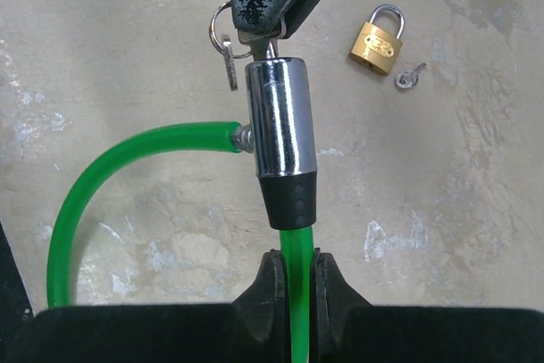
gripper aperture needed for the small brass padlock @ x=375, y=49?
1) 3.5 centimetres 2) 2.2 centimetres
1) 3.5 centimetres
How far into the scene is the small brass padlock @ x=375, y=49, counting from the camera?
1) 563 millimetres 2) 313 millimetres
2) 313 millimetres
